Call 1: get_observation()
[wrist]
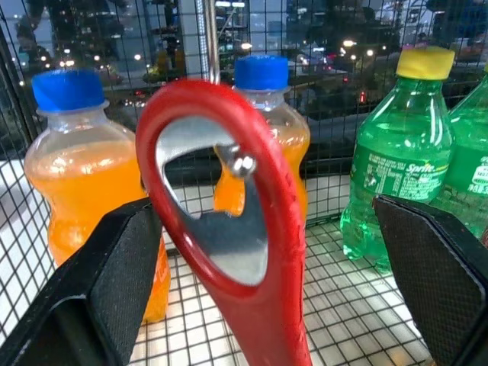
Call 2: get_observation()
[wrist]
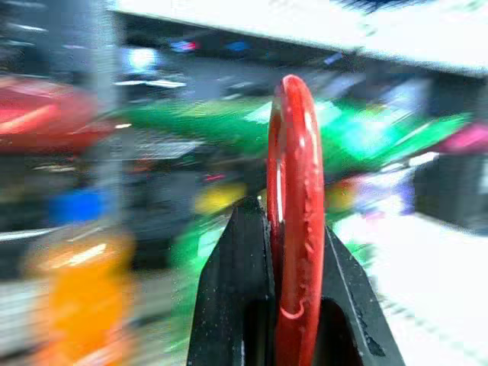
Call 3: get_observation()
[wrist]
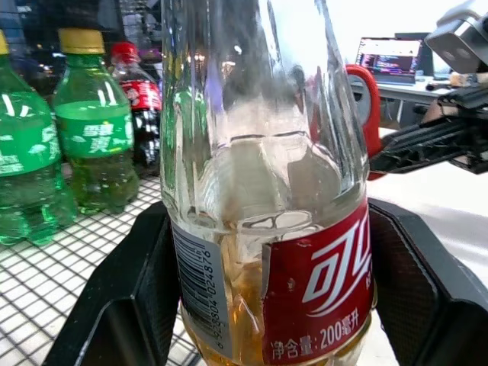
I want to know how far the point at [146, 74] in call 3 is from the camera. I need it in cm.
Close to 36.1 centimetres.
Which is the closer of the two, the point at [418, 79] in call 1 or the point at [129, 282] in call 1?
Looks like the point at [129, 282] in call 1.
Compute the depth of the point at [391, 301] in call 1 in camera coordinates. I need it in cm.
I'd estimate 22.7 centimetres.
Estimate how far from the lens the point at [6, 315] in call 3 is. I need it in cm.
I'd estimate 18.6 centimetres.
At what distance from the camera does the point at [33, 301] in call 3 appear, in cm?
That's 19.6 centimetres.
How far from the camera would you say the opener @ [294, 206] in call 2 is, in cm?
Close to 5.4 centimetres.
